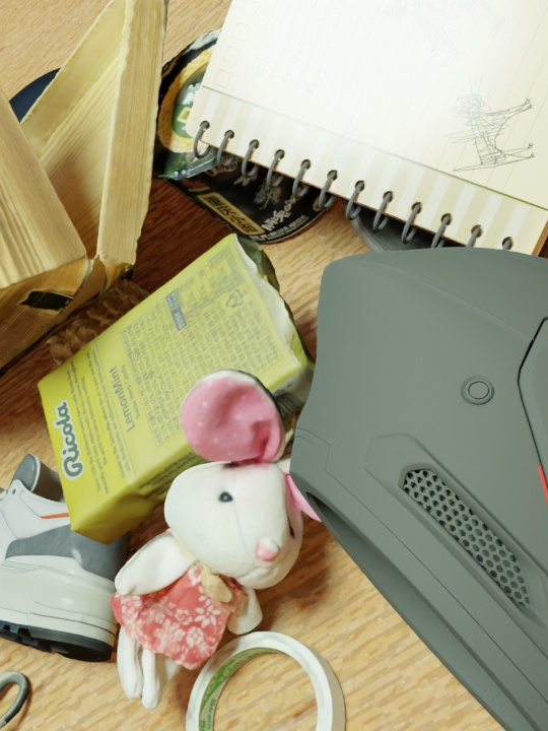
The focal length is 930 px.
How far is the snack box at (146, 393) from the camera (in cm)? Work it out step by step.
Opposite edges: (59, 482), (289, 311)
True span ≈ 17.7 cm
Apparent span = sqrt((289 - 59)^2 + (482 - 311)^2) = 287 px
Depth = focal length * true span / apparent span = 930 * 17.7 / 287 = 57.4 cm
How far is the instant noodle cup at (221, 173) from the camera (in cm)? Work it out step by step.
Opposite edges: (166, 63), (277, 242)
True span ≈ 15.3 cm
Apparent span = sqrt((277 - 166)^2 + (242 - 63)^2) = 211 px
Depth = focal length * true span / apparent span = 930 * 15.3 / 211 = 67.4 cm
